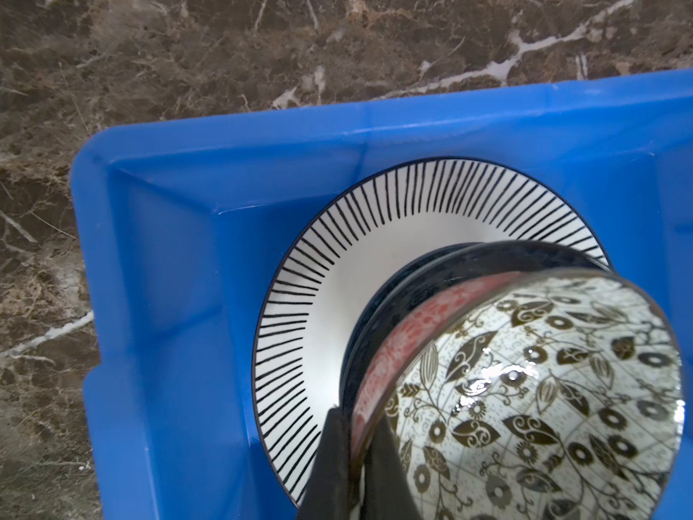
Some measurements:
- the spot at pixel (620, 171) behind the spot at pixel (318, 216) (depth): 7.8 centimeters
- the striped-rim plate at (348, 234) distance from viewpoint: 15.7 centimeters
- camera range to the black-white leaf bowl at (550, 382): 12.9 centimeters
- the spot at pixel (197, 49) distance from lens: 20.1 centimeters
- closer to viewer the spot at pixel (26, 181) vs the spot at pixel (554, 351): the spot at pixel (554, 351)
- est. distance the spot at pixel (264, 441) to the striped-rim plate at (348, 234): 10.4 centimeters
